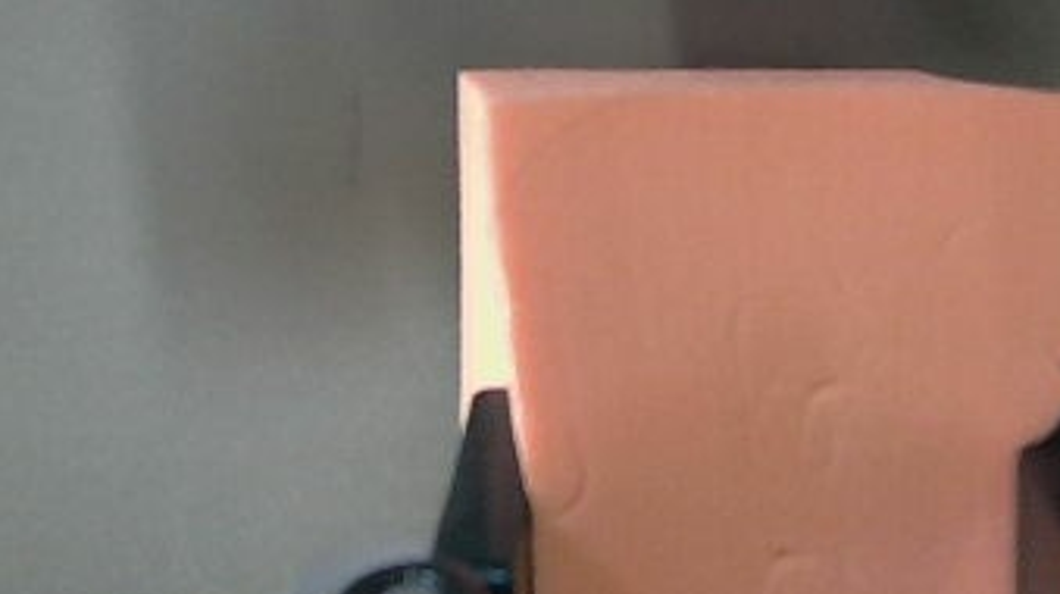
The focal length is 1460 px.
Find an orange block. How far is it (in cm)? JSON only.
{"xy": [780, 311], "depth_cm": 13.4}
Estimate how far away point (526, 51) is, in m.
0.194
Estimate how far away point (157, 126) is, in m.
0.189
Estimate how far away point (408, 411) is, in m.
0.198
